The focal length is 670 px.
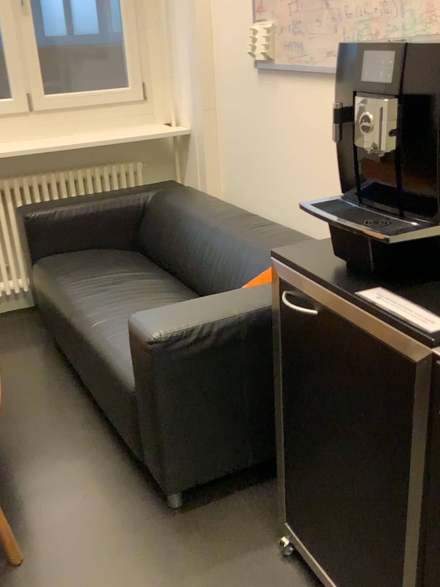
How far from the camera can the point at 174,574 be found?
1.85m

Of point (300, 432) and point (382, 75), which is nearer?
point (382, 75)

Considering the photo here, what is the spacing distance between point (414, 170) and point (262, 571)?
117cm

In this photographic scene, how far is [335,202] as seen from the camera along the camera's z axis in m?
1.44

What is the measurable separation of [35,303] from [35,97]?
1063 millimetres

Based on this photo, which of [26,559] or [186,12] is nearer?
[26,559]

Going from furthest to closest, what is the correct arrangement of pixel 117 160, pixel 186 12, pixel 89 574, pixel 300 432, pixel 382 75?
pixel 117 160 > pixel 186 12 > pixel 89 574 > pixel 300 432 > pixel 382 75

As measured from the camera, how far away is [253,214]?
2.94 m

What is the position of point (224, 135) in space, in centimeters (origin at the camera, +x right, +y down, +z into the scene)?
(2, -73, 314)

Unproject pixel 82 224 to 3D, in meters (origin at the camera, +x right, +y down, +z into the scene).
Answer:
(-0.66, -0.34, 3.26)

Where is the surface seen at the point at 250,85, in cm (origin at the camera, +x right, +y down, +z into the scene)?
(12, -86, 280)

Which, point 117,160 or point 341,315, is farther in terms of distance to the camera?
point 117,160

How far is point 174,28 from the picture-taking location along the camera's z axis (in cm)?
337

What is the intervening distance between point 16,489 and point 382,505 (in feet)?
4.45

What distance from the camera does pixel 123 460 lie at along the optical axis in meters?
2.35

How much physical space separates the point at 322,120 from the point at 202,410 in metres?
1.09

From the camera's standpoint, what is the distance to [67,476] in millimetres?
2286

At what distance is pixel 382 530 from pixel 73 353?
1614mm

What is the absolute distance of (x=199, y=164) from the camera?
11.4ft

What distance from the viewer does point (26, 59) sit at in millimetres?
3390

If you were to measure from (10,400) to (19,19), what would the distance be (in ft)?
6.15

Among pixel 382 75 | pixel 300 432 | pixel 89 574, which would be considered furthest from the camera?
pixel 89 574

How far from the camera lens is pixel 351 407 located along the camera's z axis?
140 cm
